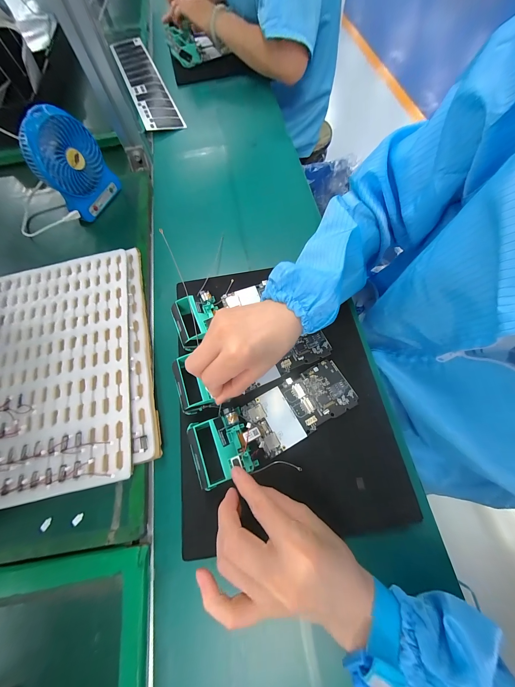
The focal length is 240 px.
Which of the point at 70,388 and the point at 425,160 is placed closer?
the point at 425,160

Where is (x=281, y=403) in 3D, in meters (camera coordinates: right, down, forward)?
(0.029, 0.073, 0.297)

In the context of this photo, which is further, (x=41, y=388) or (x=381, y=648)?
(x=41, y=388)

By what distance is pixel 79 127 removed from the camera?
1.190 ft

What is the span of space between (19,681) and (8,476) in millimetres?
169

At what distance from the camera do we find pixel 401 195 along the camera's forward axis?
254 millimetres

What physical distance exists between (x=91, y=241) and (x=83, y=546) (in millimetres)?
589

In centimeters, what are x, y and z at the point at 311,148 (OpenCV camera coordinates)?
(18.2, -65.4, 81.4)

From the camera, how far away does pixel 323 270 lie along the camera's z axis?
0.761ft

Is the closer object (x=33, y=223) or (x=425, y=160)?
(x=425, y=160)

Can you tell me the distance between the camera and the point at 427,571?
0.742 feet

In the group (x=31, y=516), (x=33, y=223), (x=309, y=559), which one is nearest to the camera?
(x=309, y=559)

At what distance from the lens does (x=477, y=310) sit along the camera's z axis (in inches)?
7.61

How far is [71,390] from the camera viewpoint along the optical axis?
0.292m

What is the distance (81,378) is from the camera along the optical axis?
296 millimetres

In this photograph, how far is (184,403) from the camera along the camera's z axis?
0.919 ft

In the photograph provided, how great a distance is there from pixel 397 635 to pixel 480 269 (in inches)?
11.01

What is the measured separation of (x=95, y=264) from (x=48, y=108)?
0.205 m

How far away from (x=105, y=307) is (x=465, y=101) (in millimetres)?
413

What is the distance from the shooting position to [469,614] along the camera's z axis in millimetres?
182

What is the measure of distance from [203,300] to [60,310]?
19.8 centimetres

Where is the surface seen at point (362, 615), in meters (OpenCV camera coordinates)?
(0.079, 0.205, 0.182)

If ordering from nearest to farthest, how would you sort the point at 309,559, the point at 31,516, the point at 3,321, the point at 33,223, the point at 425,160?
the point at 309,559
the point at 425,160
the point at 31,516
the point at 3,321
the point at 33,223
